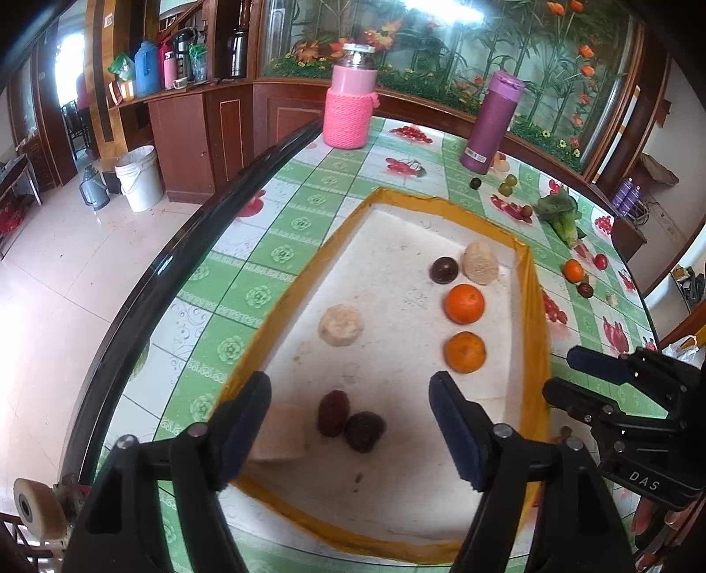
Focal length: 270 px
Operator: I'd like the distance from the camera to pixel x=418, y=336.
Robot: In camera coordinates, pixel x=418, y=336 has a depth of 0.212 meters.
Operator: what is distance between the pink knitted jar near x=350, y=110 and the dark round fruit near x=444, y=269
Robot: Measured in 3D, the distance from the pink knitted jar near x=350, y=110 to the dark round fruit near x=444, y=269 is 0.297 meters.
Operator: Compute the norm of the vector from the purple flask near x=492, y=121 to pixel x=317, y=429.
Robot: Measured point to point, the purple flask near x=492, y=121 and pixel x=317, y=429 are 0.534 meters apart.
Operator: Camera distance of pixel x=255, y=517?
Robot: In camera coordinates, pixel x=255, y=517 has a depth of 0.120 meters.
Operator: What's the as-the-crow-flies distance from pixel x=418, y=336 to pixel x=380, y=146?
Robot: The straight-line distance between pixel x=418, y=336 and pixel x=380, y=146 is 0.382 meters.
